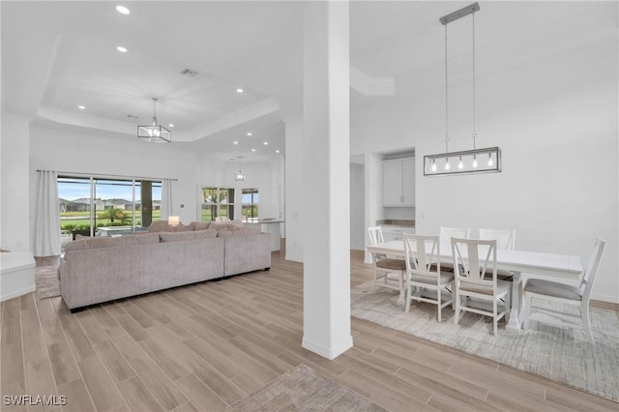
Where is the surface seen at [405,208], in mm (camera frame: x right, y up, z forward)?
(2251, -57, 6477)

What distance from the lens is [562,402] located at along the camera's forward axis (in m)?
1.78

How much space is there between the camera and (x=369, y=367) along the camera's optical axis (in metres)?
2.15

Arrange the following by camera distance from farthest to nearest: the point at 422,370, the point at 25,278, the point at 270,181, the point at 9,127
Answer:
the point at 270,181 → the point at 9,127 → the point at 25,278 → the point at 422,370

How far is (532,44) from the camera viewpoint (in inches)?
150

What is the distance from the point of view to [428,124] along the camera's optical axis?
5.29 meters

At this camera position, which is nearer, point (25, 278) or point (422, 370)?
point (422, 370)

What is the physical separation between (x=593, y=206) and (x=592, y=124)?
1118 millimetres

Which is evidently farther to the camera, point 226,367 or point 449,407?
point 226,367

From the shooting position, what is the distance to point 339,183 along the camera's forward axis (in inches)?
94.8

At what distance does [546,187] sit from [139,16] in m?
5.73

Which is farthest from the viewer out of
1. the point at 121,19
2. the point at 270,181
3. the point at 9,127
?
the point at 270,181

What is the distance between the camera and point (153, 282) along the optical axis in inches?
155

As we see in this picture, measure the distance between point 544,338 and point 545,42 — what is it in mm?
3773

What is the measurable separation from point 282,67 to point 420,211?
3.57 m

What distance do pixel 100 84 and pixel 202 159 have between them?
18.7 feet

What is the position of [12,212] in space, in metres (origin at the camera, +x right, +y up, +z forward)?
(-6.12, -0.13, 5.70)

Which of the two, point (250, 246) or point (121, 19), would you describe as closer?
point (121, 19)

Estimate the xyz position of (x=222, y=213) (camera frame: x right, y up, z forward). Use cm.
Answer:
(-358, -30, 1145)

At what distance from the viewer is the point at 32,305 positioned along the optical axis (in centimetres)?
351

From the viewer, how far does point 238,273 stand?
4.96 m

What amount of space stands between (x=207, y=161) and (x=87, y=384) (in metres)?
9.75

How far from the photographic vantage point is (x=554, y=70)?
13.2ft
